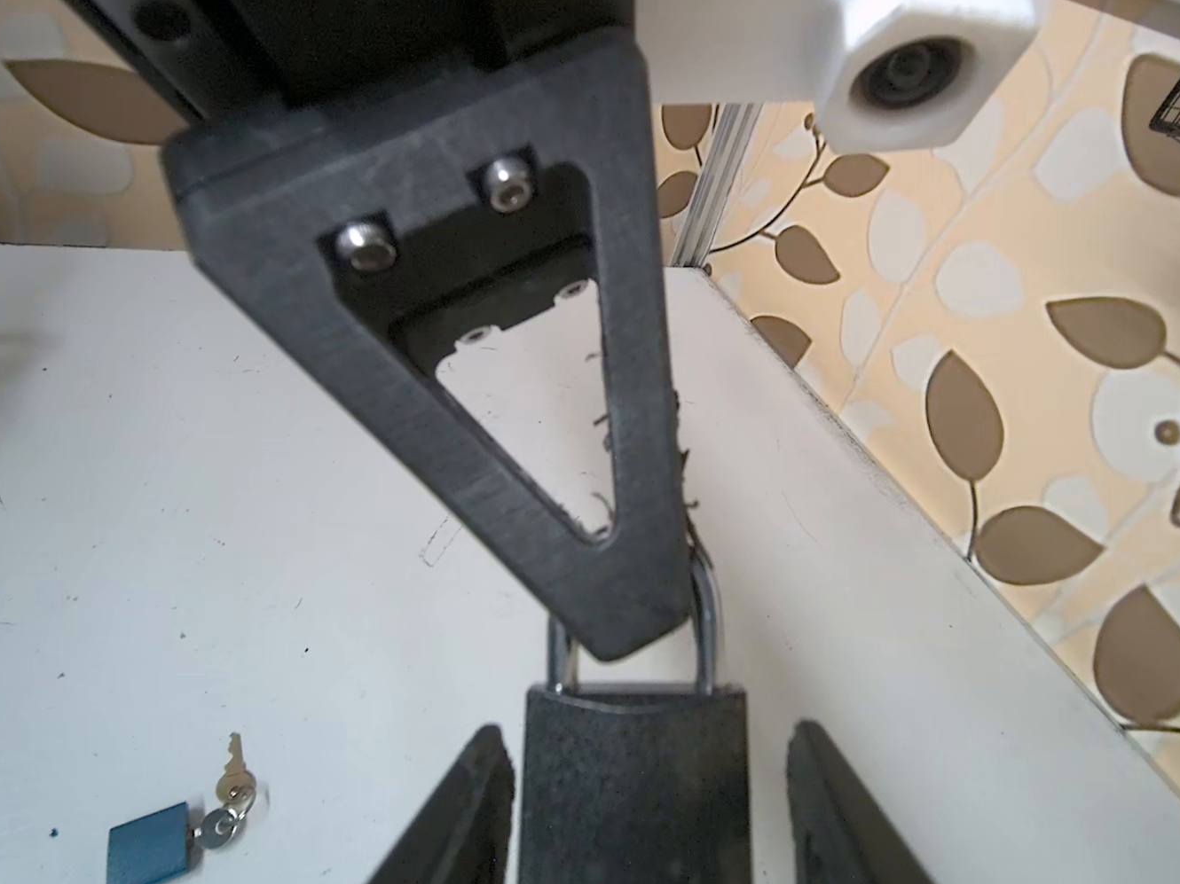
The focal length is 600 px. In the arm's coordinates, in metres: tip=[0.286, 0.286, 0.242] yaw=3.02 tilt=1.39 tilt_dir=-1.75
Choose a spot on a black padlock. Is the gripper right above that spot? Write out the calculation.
Black padlock: pixel (633, 810)
Spot straight below the gripper: (645, 757)
Error right in the picture: about -0.006 m
Error up in the picture: about -0.012 m
Picture right, in the arm's axes = (cos(yaw), sin(yaw)) = (cos(3.02), sin(3.02)) = (-0.993, 0.121)
Picture up, in the arm's axes = (-sin(yaw), cos(yaw)) = (-0.121, -0.993)
Move = error right * picture right + error up * picture up = -0.006 * (-0.993, 0.121) + (-0.012) * (-0.121, -0.993) = (0.007, 0.011) m
Goal = tip + move = (0.286, 0.286) + (0.007, 0.011) = (0.293, 0.297) m
Length of the move = sqrt(0.007^2 + 0.011^2) = 0.013 m
Lined up (within 0.02 m)? 0.013 < 0.02, so yes
